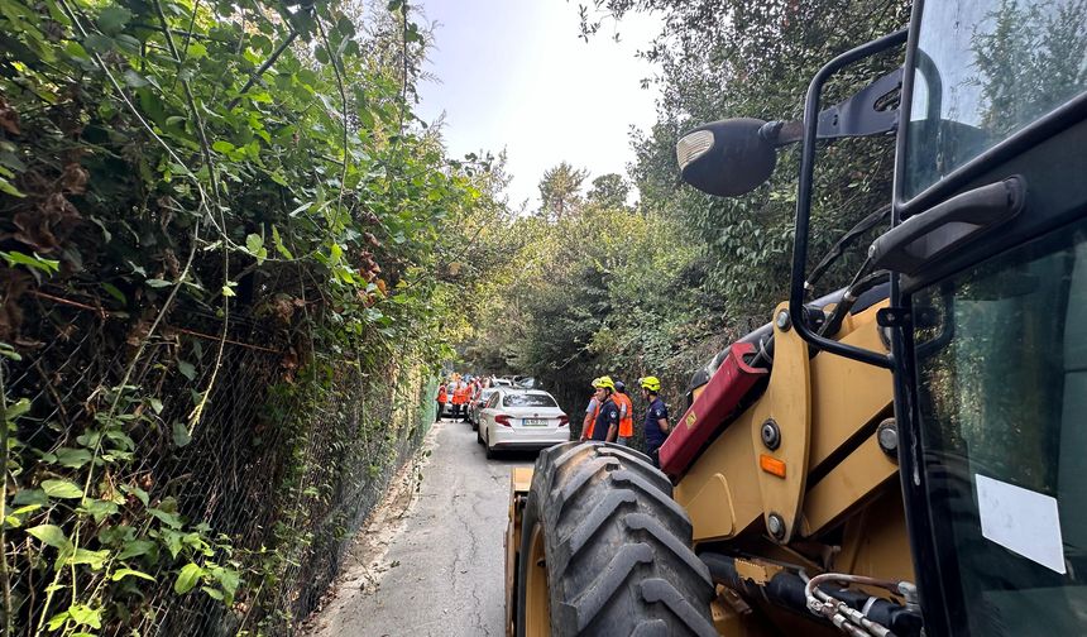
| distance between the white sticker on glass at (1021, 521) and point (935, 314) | 0.49 m |
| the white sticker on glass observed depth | 1.25 m |
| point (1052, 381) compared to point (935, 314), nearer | point (1052, 381) |
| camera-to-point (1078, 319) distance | 1.17 m |
